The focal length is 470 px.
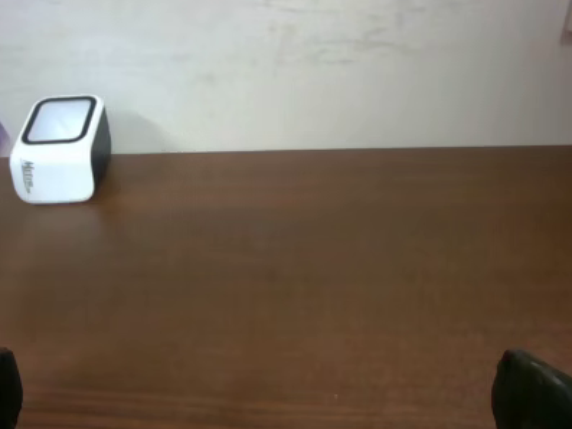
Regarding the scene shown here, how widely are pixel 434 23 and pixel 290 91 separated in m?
0.186

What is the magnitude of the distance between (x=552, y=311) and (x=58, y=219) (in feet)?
1.510

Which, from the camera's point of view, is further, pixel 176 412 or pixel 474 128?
pixel 474 128

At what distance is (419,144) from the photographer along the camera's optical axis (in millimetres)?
638

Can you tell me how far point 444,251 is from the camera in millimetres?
429

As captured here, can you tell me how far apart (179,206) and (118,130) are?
0.191 m

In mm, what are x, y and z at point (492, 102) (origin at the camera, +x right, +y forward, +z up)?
(261, 611, 143)

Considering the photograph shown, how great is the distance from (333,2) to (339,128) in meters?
0.157

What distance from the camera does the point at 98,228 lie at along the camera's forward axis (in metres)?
0.466

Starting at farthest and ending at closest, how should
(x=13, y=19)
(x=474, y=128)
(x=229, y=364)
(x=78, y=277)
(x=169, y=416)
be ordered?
(x=474, y=128) → (x=13, y=19) → (x=78, y=277) → (x=229, y=364) → (x=169, y=416)

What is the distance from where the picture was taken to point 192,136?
62.4cm

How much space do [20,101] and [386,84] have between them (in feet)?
1.575

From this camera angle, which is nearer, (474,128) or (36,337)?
(36,337)

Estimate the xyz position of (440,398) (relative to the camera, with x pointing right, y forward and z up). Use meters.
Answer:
(0.094, 0.297, -0.113)

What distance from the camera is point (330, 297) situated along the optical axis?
1.234 feet

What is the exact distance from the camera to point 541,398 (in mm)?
83

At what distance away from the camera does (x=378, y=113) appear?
24.16 inches

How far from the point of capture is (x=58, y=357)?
0.319 metres

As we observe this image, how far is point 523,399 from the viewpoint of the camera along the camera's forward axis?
8.8 cm

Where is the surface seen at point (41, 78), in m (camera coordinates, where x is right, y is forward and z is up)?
(-0.318, 0.578, 0.177)

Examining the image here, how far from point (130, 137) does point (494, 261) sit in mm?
466

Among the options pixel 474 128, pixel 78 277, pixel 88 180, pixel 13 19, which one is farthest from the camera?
pixel 474 128

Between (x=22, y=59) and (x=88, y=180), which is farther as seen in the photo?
(x=22, y=59)
